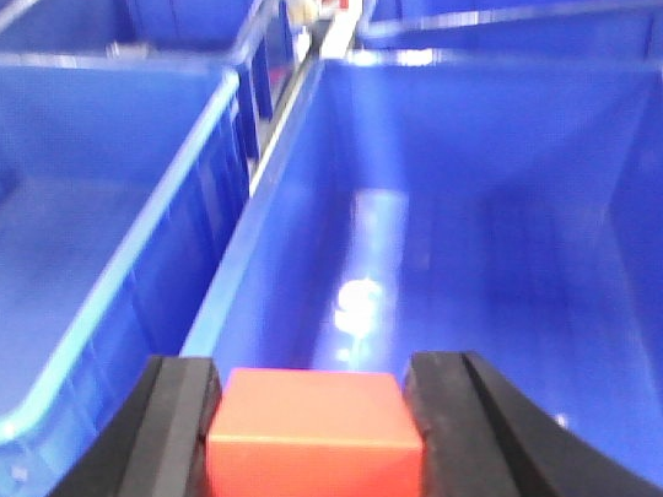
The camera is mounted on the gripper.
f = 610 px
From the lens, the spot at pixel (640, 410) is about 50 cm away.
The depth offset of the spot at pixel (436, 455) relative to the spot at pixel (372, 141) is -60 cm.
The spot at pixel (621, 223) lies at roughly 64 cm from the camera.
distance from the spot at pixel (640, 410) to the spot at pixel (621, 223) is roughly 21 cm
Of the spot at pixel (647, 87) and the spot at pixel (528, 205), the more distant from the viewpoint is the spot at pixel (528, 205).
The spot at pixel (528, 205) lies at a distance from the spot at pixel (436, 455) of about 65 cm.
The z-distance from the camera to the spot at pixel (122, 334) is 42 cm.
